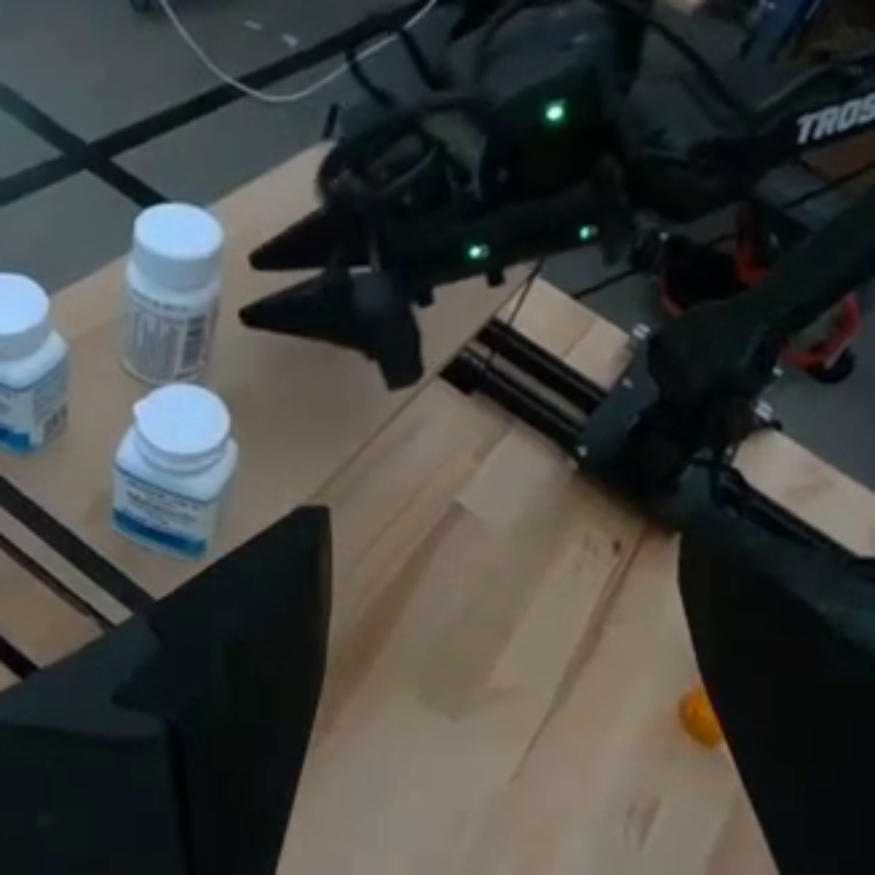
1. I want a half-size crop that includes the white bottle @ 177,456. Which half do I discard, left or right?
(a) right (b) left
a
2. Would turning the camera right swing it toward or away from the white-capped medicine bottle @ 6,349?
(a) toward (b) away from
b
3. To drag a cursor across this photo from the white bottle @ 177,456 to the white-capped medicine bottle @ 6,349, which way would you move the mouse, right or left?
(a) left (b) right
a
